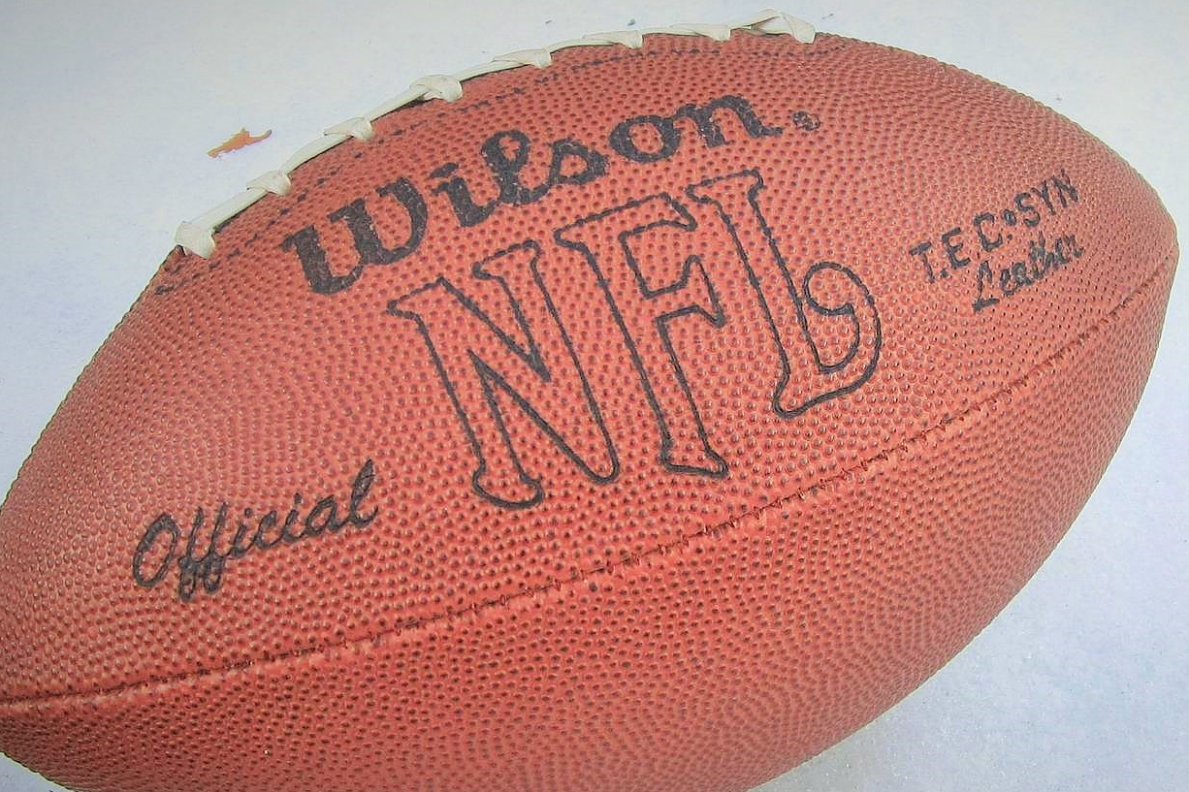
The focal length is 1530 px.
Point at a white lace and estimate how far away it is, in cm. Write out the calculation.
Position in the image: (451, 88)
Opposite edges: (177, 227), (788, 14)
Size in the image = √((788 - 177)² + (227 - 14)²) = 647 px
True size ≈ 14.5 cm
Distance = focal length · true size / size in the image = 1530 · 14.5 / 647 = 34.3 cm
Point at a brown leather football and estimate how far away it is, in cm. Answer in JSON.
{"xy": [567, 443], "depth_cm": 29.7}
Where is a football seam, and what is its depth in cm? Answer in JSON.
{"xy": [594, 572], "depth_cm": 30.0}
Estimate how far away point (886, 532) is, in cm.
32.1
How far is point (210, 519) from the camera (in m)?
0.300
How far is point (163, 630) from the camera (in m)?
0.301
